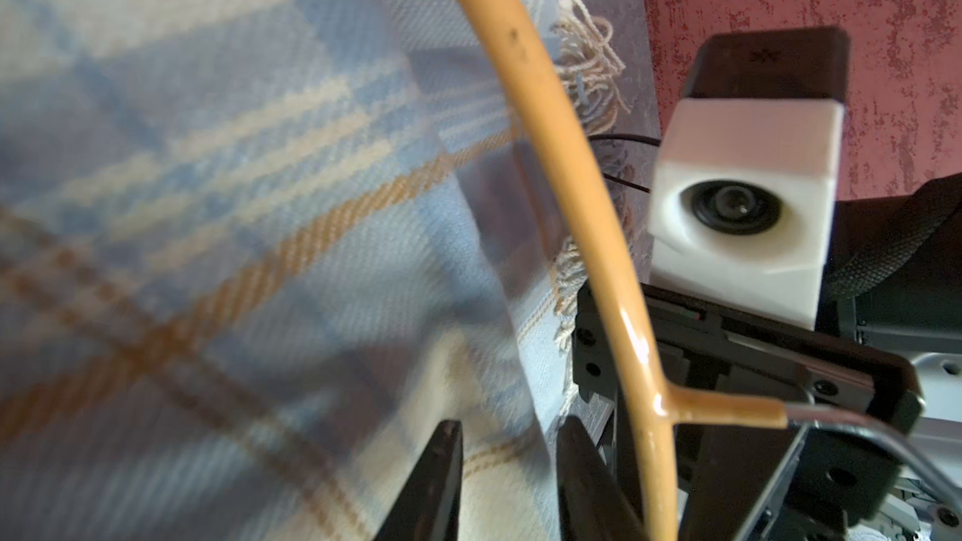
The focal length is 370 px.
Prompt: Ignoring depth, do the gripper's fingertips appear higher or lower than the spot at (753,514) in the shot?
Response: Higher.

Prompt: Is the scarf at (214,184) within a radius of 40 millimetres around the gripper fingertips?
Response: No.

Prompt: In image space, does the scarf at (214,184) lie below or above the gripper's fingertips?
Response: Above.

